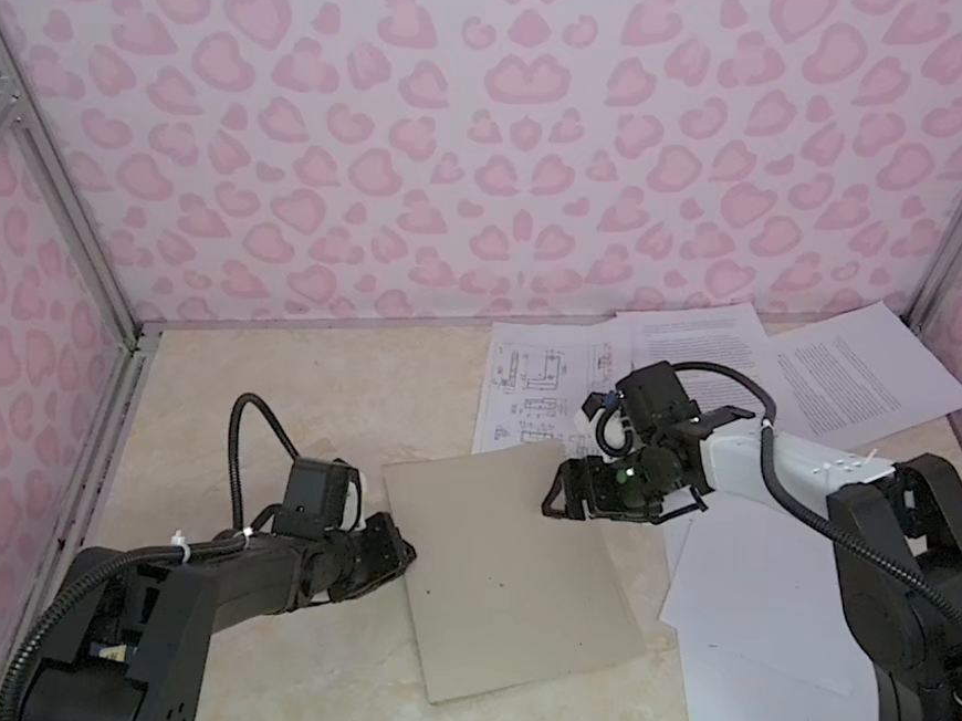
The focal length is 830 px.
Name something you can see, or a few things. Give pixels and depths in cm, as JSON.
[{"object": "right printed text sheet", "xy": [861, 375], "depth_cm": 117.0}]
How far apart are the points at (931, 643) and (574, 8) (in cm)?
73.1
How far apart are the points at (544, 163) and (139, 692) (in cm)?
80.6
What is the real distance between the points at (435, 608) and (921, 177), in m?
0.832
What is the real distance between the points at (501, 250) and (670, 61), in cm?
33.6
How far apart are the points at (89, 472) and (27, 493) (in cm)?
9.7
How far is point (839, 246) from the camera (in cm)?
116.8
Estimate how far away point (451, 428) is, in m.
1.113
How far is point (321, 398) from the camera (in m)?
1.159
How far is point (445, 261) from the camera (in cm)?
119.1
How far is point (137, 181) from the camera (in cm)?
108.3
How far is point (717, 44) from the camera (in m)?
0.955
